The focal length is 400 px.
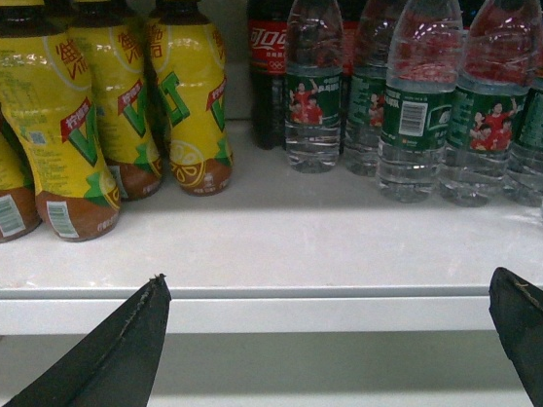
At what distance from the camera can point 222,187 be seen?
0.425 meters

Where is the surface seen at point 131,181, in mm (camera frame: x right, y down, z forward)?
(-141, -22, 403)

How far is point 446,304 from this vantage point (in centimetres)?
29.3

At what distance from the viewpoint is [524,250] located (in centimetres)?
32.7

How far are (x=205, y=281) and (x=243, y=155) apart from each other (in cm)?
23.9

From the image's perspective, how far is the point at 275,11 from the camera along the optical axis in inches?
16.81

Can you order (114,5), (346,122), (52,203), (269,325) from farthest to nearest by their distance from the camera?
(346,122) > (114,5) > (52,203) > (269,325)

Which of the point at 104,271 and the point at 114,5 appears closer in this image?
the point at 104,271

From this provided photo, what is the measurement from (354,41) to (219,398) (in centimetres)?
44.9

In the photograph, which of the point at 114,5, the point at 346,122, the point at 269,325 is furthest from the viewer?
the point at 346,122

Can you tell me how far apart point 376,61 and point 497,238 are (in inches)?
8.12

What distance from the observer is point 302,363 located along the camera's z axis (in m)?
0.523

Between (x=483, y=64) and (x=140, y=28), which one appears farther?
(x=140, y=28)

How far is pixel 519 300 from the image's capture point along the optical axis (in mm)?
85

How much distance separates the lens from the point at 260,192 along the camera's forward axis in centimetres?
43.0

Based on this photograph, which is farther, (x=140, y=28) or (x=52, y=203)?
(x=140, y=28)

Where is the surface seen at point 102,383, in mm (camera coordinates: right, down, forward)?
(-30, 32, 70)

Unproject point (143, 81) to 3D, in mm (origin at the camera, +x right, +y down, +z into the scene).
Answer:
(-121, -116, 378)

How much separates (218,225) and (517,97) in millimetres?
290

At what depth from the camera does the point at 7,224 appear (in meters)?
0.350

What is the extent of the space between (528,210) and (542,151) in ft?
0.201

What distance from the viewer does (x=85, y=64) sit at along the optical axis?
31.2 centimetres

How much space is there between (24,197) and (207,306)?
0.643 ft
